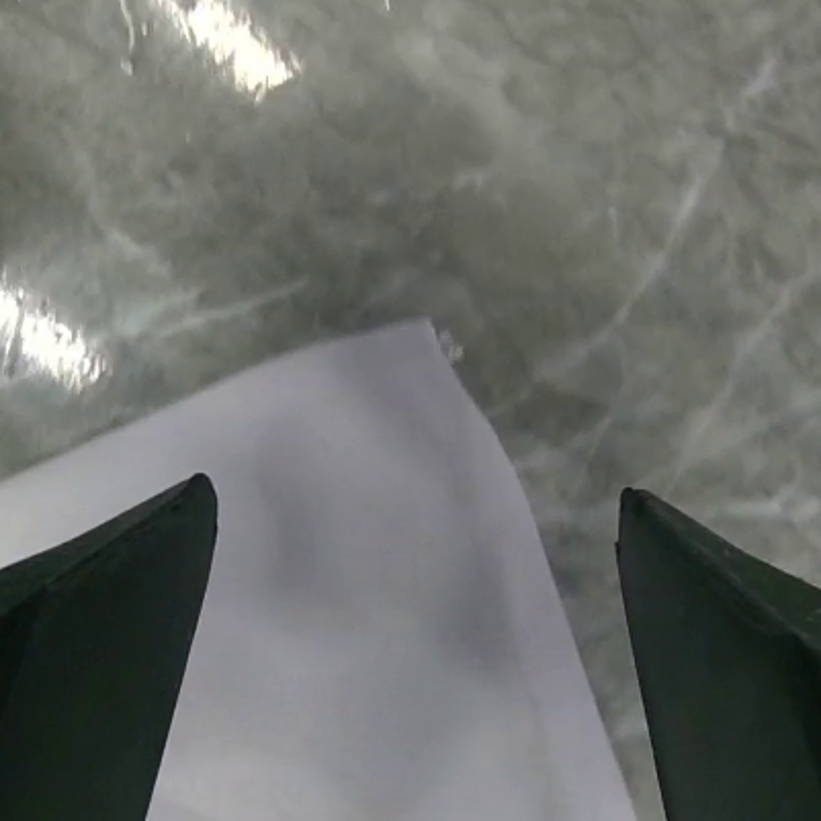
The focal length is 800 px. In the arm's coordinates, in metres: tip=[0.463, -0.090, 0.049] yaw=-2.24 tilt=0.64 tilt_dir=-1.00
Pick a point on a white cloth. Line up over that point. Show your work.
White cloth: pixel (387, 731)
Where the gripper would land: (385, 446)
Error right in the picture: about -0.001 m
Error up in the picture: about -0.078 m
Picture right, in the arm's axes = (cos(yaw), sin(yaw)) = (cos(-2.24), sin(-2.24)) = (-0.620, -0.784)
Picture up, in the arm's axes = (-sin(yaw), cos(yaw)) = (0.784, -0.620)
Move = error right * picture right + error up * picture up = -0.001 * (-0.620, -0.784) + (-0.078) * (0.784, -0.620) = (-0.061, 0.049) m
New position = tip + move = (0.463, -0.090) + (-0.061, 0.049) = (0.402, -0.041) m
Distance to move = sqrt((-0.061)^2 + 0.049^2) = 0.078 m
Lined up before moving (within 0.02 m)? 0.078 >= 0.02, so no
